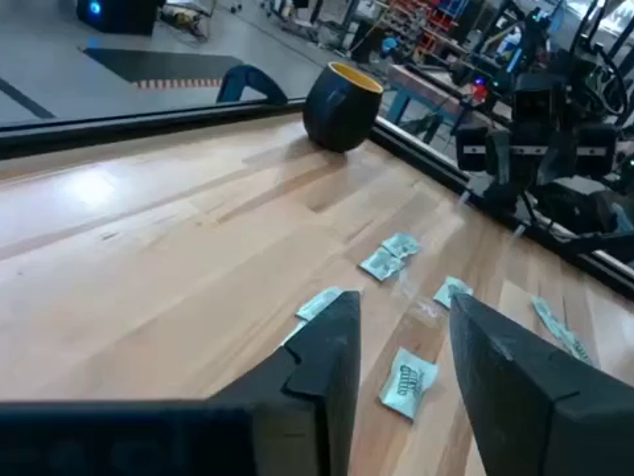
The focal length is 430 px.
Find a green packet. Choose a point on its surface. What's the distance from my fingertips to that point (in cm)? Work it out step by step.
Where the fingertips would meet: at (410, 317), depth ≈ 11.0 cm
Green packet: at (414, 372), depth ≈ 33.2 cm
Forward = object depth − fingertip depth = 33.2 − 11.0 = 22.2 cm
Right of the fingertips ≈ 2.3 cm
Down from the fingertips ≈ 8.2 cm
Distance = √(forward² + right² + down²) = √(22.2² + 2.3² + 8.2²) = 23.8 cm
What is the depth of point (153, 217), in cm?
34.5
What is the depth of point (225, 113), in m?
0.536
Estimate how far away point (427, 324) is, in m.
0.395
